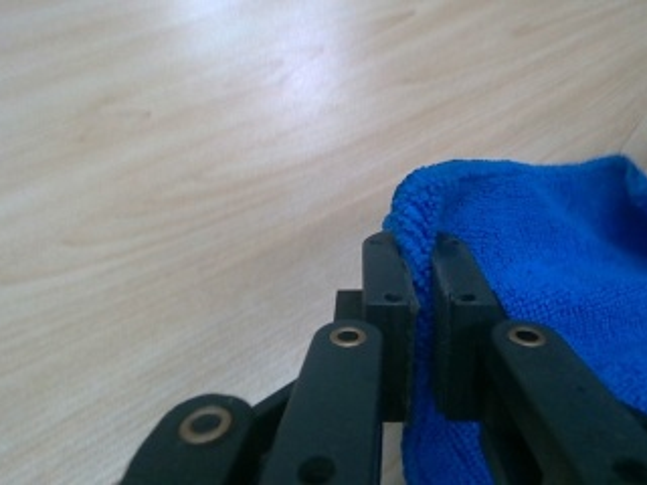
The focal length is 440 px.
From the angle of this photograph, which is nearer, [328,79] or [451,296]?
[451,296]

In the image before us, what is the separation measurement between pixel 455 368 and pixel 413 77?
0.627 ft

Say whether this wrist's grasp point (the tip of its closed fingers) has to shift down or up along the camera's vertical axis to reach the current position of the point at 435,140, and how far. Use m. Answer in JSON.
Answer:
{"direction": "up", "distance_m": 0.056}

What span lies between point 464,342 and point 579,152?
16.8cm

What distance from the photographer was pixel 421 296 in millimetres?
92

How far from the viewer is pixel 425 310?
9.0 centimetres

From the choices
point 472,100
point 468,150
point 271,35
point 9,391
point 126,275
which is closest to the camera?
point 9,391

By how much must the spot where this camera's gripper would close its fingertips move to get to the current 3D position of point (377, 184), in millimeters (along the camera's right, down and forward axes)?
(3, -32, 75)

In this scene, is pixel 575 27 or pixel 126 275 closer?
pixel 126 275

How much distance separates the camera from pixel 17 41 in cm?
24.4

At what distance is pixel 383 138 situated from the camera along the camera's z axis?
0.666 ft

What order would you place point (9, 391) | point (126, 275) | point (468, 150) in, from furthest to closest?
point (468, 150) > point (126, 275) > point (9, 391)

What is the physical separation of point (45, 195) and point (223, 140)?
0.07 meters

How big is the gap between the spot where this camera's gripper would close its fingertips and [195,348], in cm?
7.5

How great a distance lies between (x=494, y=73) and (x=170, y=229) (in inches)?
7.33

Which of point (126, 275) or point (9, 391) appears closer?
point (9, 391)

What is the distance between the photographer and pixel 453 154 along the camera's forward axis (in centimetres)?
19.7

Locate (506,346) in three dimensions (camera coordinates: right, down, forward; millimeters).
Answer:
(29, 16, 66)

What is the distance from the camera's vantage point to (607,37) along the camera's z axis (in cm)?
25.8

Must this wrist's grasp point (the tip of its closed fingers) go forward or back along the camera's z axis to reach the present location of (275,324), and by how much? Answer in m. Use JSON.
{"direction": "forward", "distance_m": 0.039}

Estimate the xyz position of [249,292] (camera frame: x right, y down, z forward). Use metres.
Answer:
(-0.025, 0.017, 0.158)

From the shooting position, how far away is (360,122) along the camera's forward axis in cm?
21.0

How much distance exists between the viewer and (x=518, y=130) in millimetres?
208

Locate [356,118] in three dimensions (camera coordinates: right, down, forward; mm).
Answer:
(17, -60, 211)

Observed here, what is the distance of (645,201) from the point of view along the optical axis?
0.511 feet

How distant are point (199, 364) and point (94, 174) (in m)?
0.10
